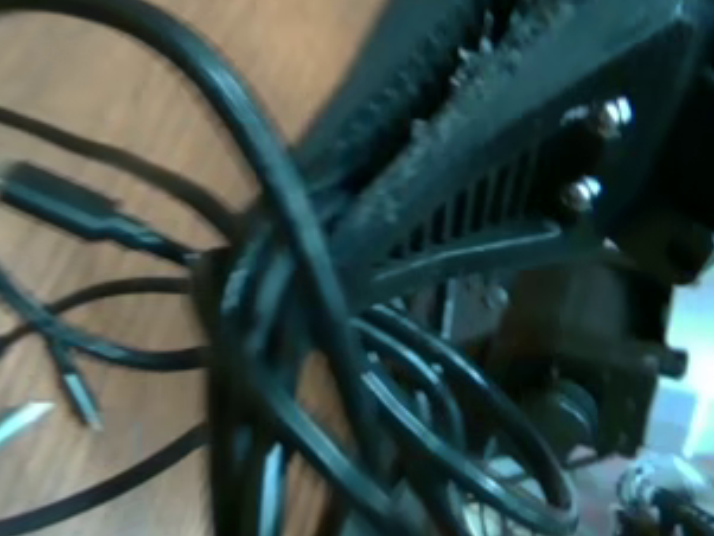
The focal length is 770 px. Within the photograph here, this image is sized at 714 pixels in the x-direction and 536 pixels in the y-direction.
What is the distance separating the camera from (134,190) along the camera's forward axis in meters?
0.39

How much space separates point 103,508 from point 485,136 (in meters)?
0.28

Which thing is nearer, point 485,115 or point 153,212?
point 485,115

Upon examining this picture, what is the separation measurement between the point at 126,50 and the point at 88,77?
0.03 m

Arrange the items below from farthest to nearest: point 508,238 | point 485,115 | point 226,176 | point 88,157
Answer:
point 226,176, point 88,157, point 508,238, point 485,115

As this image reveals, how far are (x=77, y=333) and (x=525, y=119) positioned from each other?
27.7cm

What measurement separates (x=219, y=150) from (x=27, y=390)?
0.18 m

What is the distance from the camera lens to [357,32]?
55.3 centimetres

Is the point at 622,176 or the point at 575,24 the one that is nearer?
the point at 575,24

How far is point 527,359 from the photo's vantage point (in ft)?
1.05

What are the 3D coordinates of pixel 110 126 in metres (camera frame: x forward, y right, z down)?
(0.397, -0.132, -0.076)

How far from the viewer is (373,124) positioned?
0.13 m

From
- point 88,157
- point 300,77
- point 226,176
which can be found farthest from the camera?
point 300,77

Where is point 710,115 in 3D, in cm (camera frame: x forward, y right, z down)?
(14.9, 6.4, -2.8)

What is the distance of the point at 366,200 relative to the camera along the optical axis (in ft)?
0.41

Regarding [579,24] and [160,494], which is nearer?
[579,24]

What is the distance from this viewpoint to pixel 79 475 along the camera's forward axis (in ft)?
1.08

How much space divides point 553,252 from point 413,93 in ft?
0.14

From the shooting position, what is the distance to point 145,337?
0.37m

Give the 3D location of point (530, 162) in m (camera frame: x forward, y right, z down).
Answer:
(0.135, 0.029, -0.018)

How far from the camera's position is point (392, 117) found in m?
0.13

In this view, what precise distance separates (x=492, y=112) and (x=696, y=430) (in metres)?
0.23

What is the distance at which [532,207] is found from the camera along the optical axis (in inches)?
5.92
